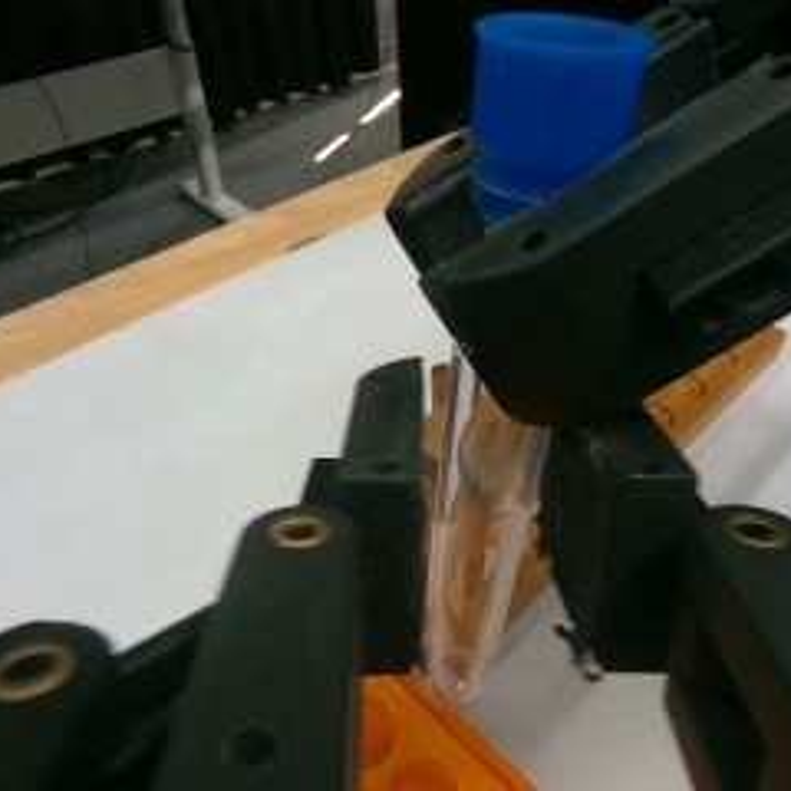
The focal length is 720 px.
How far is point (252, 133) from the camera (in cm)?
231.5
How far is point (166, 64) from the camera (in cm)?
166.1
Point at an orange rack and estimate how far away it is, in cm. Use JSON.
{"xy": [420, 756], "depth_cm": 17.7}
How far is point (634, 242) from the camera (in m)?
0.065
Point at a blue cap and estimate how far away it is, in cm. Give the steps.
Position in the image: (555, 90)
Endpoints: (472, 118), (634, 118)
Size in the image = 634 − 472 = 162 px
Real size ≈ 1.6 cm
Depth = focal length × real size ÷ size in the image = 720 × 1.6 ÷ 162 = 7.1 cm
